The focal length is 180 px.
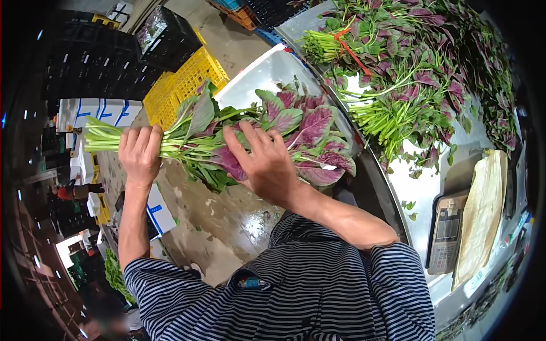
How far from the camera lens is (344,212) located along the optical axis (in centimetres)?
26.3

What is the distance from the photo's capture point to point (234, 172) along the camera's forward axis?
27.4 cm

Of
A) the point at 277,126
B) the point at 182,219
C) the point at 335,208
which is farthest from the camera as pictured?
the point at 182,219

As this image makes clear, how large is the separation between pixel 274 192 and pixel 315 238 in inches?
6.72

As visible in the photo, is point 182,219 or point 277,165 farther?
point 182,219

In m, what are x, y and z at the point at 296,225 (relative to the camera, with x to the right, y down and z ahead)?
(0.070, 0.134, 0.434)

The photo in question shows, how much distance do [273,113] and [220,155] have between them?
156 mm

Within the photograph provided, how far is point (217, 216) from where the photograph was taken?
1.628 meters

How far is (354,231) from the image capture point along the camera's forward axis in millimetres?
259

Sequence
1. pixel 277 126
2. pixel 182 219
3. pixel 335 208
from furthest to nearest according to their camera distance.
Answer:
pixel 182 219 → pixel 277 126 → pixel 335 208

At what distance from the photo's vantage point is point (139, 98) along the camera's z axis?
63.76 inches

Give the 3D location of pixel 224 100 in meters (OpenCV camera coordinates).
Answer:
(-0.232, -0.381, 0.844)

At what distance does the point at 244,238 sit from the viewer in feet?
5.241

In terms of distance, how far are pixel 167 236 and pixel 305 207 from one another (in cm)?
223.9

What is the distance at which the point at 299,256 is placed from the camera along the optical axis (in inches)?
11.18

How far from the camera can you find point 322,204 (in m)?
0.273

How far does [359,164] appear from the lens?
1.126 m

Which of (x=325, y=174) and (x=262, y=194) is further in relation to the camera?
(x=325, y=174)

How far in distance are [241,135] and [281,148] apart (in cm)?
7.0

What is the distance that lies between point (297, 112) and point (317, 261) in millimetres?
290

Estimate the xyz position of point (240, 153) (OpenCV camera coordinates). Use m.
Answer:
(-0.044, -0.030, 0.268)

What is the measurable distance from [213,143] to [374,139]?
1.394 ft

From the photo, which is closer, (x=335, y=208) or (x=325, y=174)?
(x=335, y=208)
